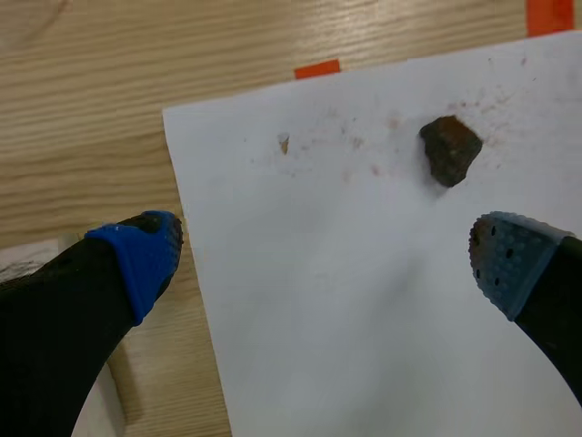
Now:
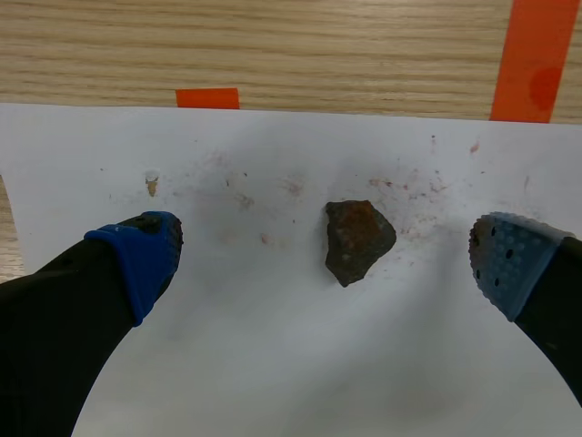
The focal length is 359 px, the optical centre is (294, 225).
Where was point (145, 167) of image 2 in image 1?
[276, 131]
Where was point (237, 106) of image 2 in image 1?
[339, 70]
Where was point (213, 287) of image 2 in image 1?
[342, 220]
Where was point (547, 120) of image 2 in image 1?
[573, 27]
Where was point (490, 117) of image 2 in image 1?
[528, 35]
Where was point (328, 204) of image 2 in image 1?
[422, 129]
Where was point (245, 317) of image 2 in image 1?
[372, 242]
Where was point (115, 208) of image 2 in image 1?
[259, 169]
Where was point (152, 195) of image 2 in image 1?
[285, 153]
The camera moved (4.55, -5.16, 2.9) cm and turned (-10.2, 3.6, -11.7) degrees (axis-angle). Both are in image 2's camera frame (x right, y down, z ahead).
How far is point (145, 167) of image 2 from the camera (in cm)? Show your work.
In image 1: (276, 131)
Lens distortion: small
Corrected for the turn = (276, 131) rotated by (10.2, -3.6, 11.7) degrees = (279, 54)
Parallax in x = 279 - 145 = 134 px
Pixels from centre = 279 - 294 = -15 px
Depth = (focal length × move right - pixels from centre × move ahead) / parallax = (359 × 4.55 - (-15) × 2.9) / 134 = (1633.45 - (-43.5)) / 134 = 1676.95 / 134 = 12.5 cm
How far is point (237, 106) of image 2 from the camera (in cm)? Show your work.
In image 1: (339, 70)
Lens distortion: small
Corrected for the turn = (339, 70) rotated by (10.2, -3.6, 11.7) degrees = (360, 1)
Parallax in x = 360 - 237 = 123 px
Pixels from centre = 360 - 294 = 66 px
Depth = (focal length × move right - pixels from centre × move ahead) / parallax = (359 × 4.55 - 66 × 2.9) / 123 = (1633.45 - 191.4) / 123 = 1442.05 / 123 = 11.7 cm
